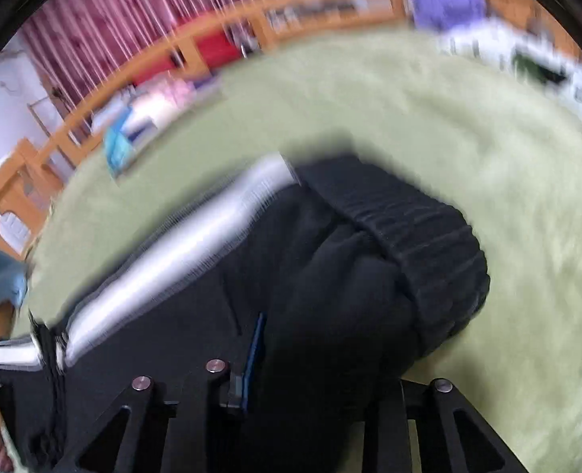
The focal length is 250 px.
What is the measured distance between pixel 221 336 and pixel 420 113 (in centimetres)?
31.3

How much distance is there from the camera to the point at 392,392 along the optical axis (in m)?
0.066

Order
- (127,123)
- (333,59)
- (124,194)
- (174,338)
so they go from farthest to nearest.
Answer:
1. (333,59)
2. (127,123)
3. (124,194)
4. (174,338)

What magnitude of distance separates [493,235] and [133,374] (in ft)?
0.938

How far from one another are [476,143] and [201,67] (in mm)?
900

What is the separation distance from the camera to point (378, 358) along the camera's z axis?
0.079m

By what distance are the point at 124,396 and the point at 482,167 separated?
28.6cm

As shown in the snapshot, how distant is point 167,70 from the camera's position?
1381 mm

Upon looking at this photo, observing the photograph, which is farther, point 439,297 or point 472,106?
point 472,106

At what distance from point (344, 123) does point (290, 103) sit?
0.426 ft

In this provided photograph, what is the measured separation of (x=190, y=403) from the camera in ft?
0.193

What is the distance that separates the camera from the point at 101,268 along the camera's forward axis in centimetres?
26.2

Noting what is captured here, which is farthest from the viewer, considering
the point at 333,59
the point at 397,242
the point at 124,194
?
the point at 333,59

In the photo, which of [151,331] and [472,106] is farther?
[472,106]

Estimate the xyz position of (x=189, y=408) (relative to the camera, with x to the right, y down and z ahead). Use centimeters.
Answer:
(-3.1, 5.1, 5.6)

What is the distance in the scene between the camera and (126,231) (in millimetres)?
290

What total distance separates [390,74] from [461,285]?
1.369 feet

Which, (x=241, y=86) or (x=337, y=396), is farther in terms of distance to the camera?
(x=241, y=86)

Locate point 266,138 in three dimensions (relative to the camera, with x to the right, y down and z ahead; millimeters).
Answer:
(-31, -128, 304)

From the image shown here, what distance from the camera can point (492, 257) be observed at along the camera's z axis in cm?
12.5

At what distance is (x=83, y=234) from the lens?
0.365 meters

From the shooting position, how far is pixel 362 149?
0.231 metres

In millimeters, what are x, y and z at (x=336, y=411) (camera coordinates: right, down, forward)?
(17, 63, 72)
